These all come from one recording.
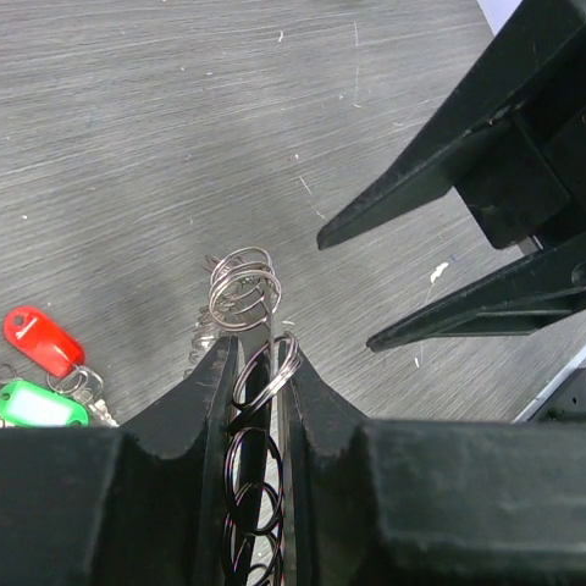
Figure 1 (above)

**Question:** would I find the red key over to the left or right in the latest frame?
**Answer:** Left.

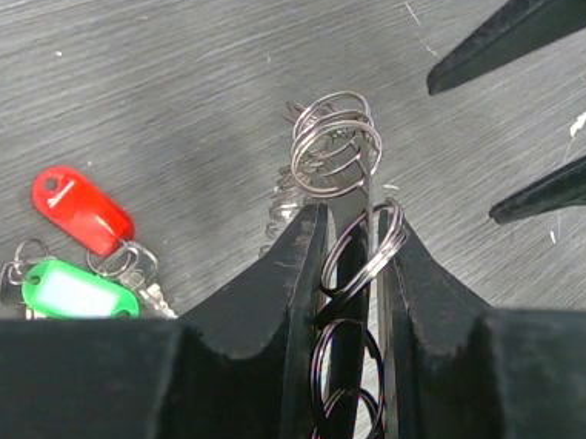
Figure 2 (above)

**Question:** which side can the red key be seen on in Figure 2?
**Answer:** Left.

